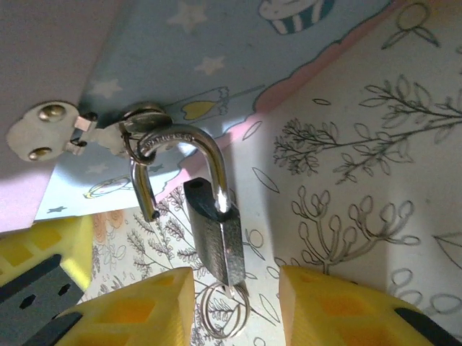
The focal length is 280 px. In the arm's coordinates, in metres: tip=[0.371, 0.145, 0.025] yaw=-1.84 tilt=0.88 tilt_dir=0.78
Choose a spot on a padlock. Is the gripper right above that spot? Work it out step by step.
Padlock: pixel (217, 231)
Where the gripper would land: (265, 267)
Offset right in the image: about -0.005 m
Offset up in the image: about 0.016 m
Image right, in the arm's axes = (cos(yaw), sin(yaw)) = (cos(-1.84), sin(-1.84)) = (-0.266, -0.964)
Image up, in the arm's axes = (-sin(yaw), cos(yaw)) = (0.964, -0.266)
Move = offset right * image right + offset up * image up = -0.005 * (-0.266, -0.964) + 0.016 * (0.964, -0.266) = (0.017, 0.001) m
Goal = tip + move = (0.371, 0.145) + (0.017, 0.001) = (0.388, 0.146) m
Distance to move = sqrt(0.017^2 + 0.001^2) = 0.017 m
Lined up (within 0.02 m)? 0.017 < 0.02, so yes
